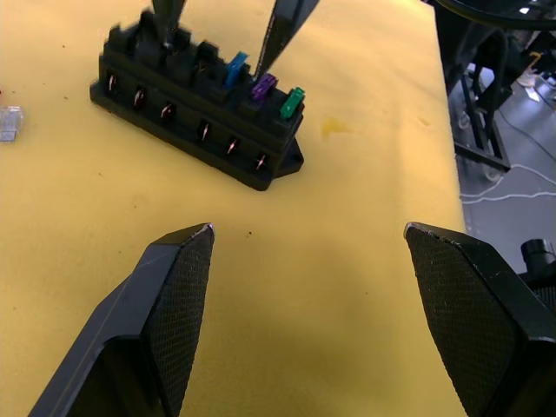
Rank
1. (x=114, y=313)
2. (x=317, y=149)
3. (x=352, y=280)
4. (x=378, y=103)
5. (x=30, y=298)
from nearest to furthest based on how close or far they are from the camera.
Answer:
(x=114, y=313), (x=30, y=298), (x=352, y=280), (x=317, y=149), (x=378, y=103)

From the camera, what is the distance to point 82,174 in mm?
141

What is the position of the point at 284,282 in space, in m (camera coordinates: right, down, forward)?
(0.003, 0.031, 0.137)

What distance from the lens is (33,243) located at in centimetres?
11.7

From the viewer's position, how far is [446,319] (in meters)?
0.080

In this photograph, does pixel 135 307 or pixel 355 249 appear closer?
pixel 135 307

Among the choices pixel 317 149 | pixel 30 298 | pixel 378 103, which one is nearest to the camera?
pixel 30 298

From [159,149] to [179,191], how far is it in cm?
2.6

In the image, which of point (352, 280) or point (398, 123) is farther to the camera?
point (398, 123)

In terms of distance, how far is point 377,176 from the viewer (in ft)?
0.662

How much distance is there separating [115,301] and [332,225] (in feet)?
0.389

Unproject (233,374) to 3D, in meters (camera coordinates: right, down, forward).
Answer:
(-0.014, 0.055, 0.109)

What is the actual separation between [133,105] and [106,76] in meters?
0.018

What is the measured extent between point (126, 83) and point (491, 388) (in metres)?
0.173

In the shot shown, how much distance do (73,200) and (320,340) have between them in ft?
0.355

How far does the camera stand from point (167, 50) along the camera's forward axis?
0.152 m

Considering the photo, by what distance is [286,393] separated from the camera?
112 millimetres

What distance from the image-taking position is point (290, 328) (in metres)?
0.123

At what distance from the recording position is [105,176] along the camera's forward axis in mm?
145

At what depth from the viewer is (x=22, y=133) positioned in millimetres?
143

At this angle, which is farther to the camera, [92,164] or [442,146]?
[442,146]

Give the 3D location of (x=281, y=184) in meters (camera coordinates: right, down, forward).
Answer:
(0.002, -0.010, 0.173)
